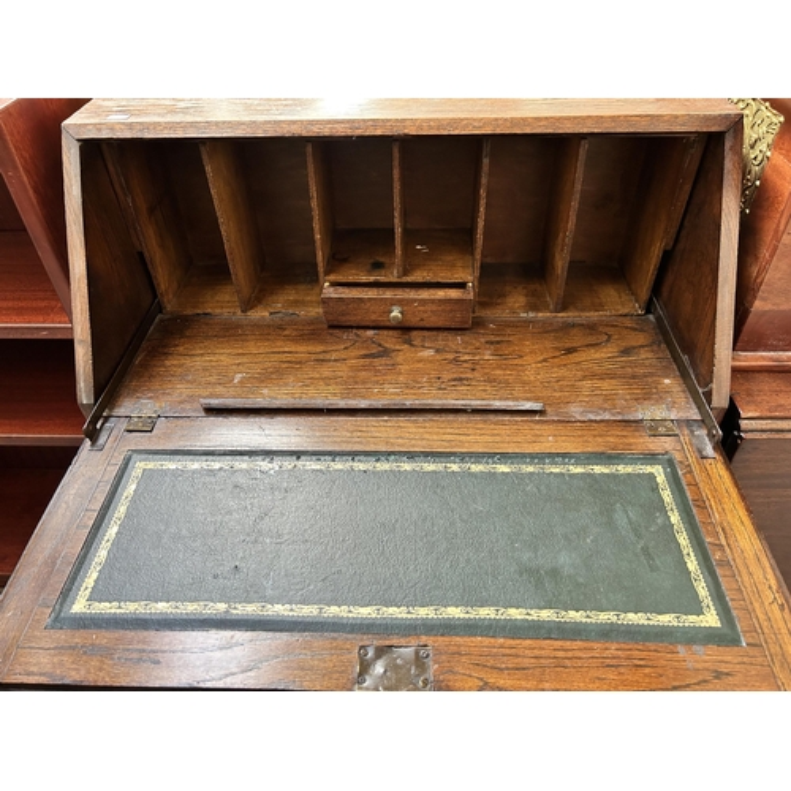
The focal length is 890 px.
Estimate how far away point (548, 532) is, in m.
0.90
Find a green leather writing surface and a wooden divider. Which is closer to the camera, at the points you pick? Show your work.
Green leather writing surface: pixel (402, 548), depth ≈ 88.9 cm
Wooden divider: pixel (562, 219), depth ≈ 106.0 cm
Depths: 88.9 < 106.0
Closer: green leather writing surface
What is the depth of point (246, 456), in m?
0.97
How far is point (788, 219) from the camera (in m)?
0.98
